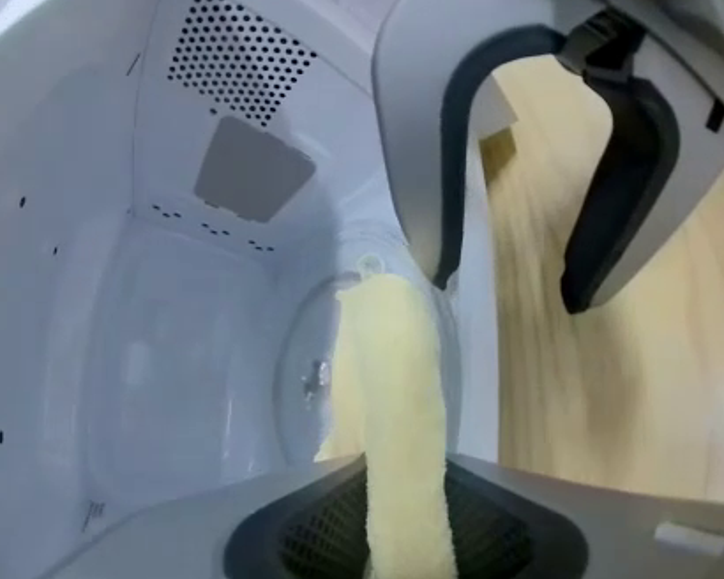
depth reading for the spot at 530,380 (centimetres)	12.0
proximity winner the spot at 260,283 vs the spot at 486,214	spot at 486,214
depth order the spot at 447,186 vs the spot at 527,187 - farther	spot at 527,187
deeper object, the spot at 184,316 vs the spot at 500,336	spot at 184,316
